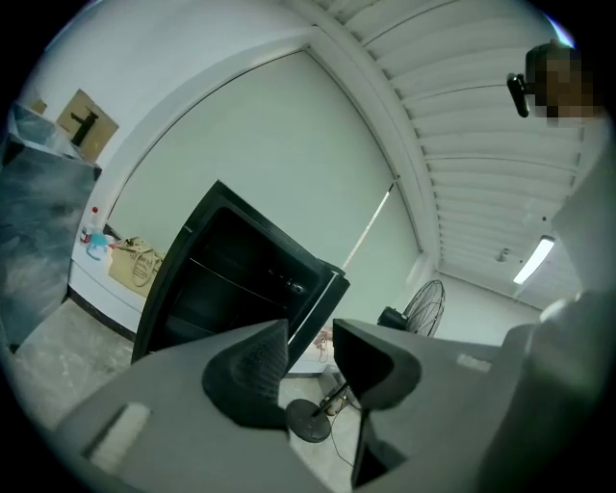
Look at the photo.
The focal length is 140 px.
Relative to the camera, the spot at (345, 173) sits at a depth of 112.8 centimetres.
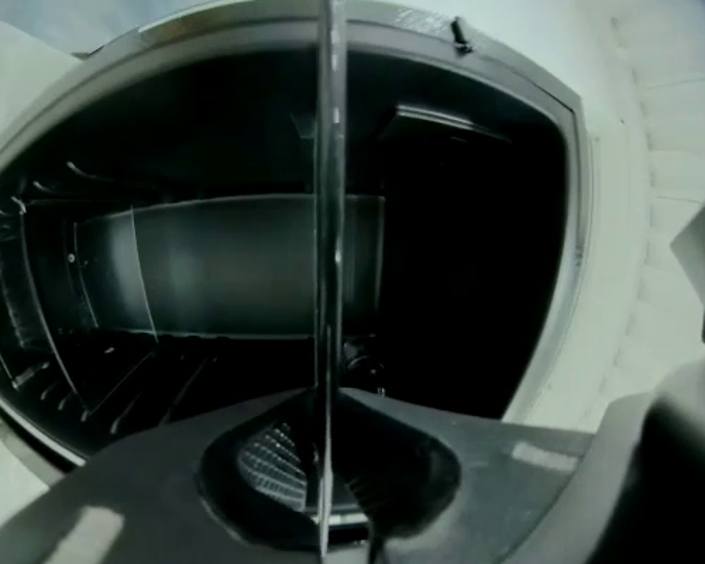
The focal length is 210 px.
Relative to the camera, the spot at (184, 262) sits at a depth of 30.2 centimetres.
